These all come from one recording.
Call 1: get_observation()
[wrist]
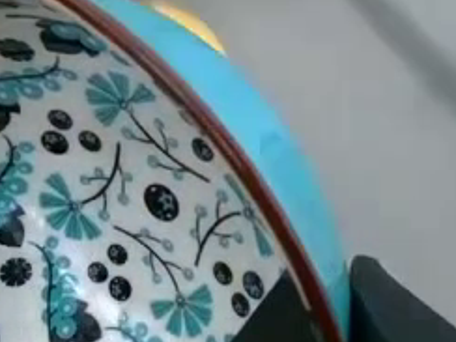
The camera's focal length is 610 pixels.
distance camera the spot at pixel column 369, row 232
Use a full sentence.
Relative to the camera, the spot at pixel column 369, row 232 sits at a depth of 53.6 in.

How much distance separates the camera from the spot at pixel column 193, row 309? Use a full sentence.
The camera is separated from the spot at pixel column 193, row 309 by 6.2 in.

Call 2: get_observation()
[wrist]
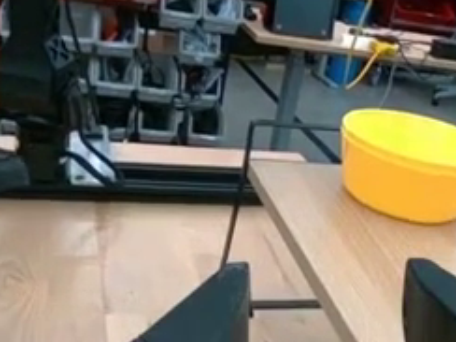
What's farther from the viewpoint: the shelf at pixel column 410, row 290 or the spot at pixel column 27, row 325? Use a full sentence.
Comparing the spot at pixel column 27, row 325 and the shelf at pixel column 410, row 290, the more distant object is the spot at pixel column 27, row 325.

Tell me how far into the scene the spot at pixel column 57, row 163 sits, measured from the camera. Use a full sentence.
From the lens, the spot at pixel column 57, row 163 is about 27.2 in away.

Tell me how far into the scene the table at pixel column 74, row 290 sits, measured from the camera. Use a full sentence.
From the viewpoint of this photo, the table at pixel column 74, row 290 is 21.3 in away.

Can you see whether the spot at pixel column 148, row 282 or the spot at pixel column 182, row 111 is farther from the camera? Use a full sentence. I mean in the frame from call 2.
Measured from the camera, the farther of the spot at pixel column 148, row 282 and the spot at pixel column 182, row 111 is the spot at pixel column 182, row 111.

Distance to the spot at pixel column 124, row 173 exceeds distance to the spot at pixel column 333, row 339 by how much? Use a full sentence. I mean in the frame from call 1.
Relative to the spot at pixel column 333, row 339, the spot at pixel column 124, row 173 is further back by 3.3 in.

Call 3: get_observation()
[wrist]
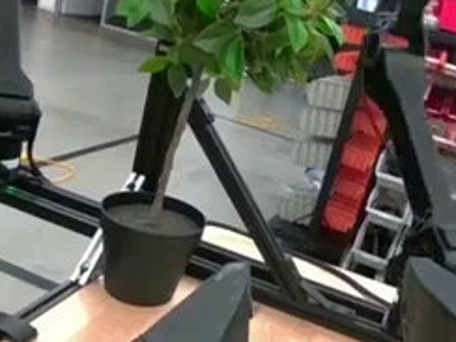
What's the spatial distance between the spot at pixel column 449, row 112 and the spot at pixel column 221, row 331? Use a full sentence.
The actual distance between the spot at pixel column 449, row 112 and the spot at pixel column 221, row 331 is close to 97.0 in.

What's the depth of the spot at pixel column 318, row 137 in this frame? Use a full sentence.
By my estimate, the spot at pixel column 318, row 137 is 122.1 in from the camera.

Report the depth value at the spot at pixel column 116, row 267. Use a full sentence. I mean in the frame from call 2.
From the lens, the spot at pixel column 116, row 267 is about 22.9 in away.

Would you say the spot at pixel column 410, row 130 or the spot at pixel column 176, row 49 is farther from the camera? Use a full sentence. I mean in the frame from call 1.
Of the spot at pixel column 410, row 130 and the spot at pixel column 176, row 49, the more remote from the camera is the spot at pixel column 410, row 130.

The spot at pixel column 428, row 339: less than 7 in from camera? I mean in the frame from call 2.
Yes.

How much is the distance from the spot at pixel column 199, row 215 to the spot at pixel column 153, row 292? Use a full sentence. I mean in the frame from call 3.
The Euclidean distance from the spot at pixel column 199, row 215 to the spot at pixel column 153, row 292 measures 4.1 in.

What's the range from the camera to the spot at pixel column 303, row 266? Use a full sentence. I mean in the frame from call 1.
Relative to the camera, the spot at pixel column 303, row 266 sits at a depth of 3.1 in.

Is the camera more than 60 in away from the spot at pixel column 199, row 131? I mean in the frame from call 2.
Yes.

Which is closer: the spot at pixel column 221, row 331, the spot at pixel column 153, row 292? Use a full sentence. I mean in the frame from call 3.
Between the spot at pixel column 221, row 331 and the spot at pixel column 153, row 292, the one closer to the camera is the spot at pixel column 221, row 331.

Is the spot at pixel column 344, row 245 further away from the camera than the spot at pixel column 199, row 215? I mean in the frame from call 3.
Yes.

